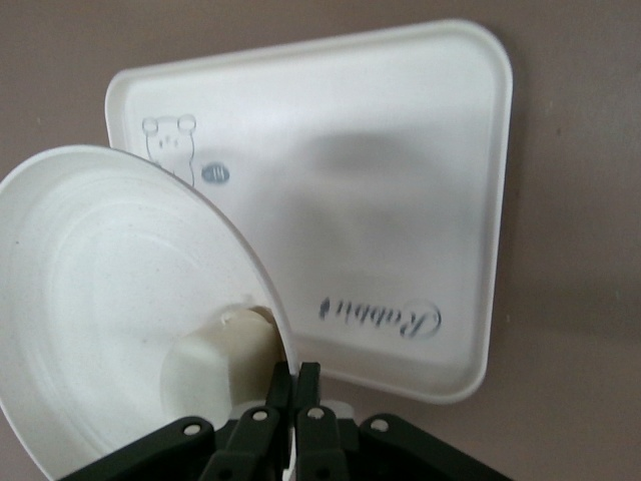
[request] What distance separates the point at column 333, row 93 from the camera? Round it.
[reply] 24 centimeters
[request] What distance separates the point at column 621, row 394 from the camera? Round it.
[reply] 21 centimeters
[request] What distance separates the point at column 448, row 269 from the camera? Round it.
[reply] 23 centimeters
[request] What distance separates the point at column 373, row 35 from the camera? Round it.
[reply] 22 centimeters
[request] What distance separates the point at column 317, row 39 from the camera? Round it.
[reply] 24 centimeters
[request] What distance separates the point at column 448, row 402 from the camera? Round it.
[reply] 24 centimeters
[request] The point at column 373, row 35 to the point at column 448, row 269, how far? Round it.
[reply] 14 centimeters
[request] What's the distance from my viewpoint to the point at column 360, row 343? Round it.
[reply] 28 centimeters
